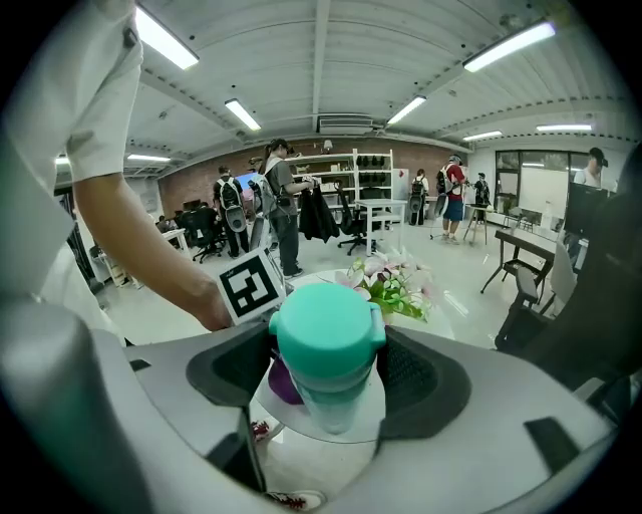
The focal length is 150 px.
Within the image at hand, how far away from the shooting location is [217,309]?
0.16 m

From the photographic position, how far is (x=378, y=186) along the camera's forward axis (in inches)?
142.69

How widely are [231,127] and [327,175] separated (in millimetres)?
2639

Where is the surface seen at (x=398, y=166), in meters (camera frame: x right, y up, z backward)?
(2.198, 2.445, -3.807)

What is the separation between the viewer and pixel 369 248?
211.2cm

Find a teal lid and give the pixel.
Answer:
(326, 336)

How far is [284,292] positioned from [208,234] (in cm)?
346.8

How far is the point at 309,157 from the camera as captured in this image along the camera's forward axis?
131.88 inches

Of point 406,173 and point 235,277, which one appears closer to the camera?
point 235,277

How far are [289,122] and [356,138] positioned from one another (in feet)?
6.05

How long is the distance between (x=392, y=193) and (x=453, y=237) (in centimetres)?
193.8

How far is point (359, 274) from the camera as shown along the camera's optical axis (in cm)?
24.1

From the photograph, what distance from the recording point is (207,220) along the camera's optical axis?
2.62 m

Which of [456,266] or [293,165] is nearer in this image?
[456,266]

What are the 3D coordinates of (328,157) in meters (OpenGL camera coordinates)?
(0.145, 2.315, -3.421)

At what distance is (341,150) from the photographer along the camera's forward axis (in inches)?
146.84

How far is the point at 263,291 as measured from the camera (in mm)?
152

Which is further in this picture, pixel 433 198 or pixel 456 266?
pixel 433 198
